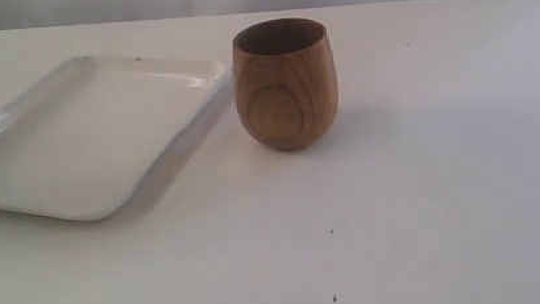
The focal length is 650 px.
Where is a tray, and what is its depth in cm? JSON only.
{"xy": [74, 136], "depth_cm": 54.4}
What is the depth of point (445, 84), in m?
0.532
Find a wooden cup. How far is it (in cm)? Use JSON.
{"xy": [283, 84], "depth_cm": 44.3}
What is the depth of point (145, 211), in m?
0.443
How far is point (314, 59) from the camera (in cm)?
44.3
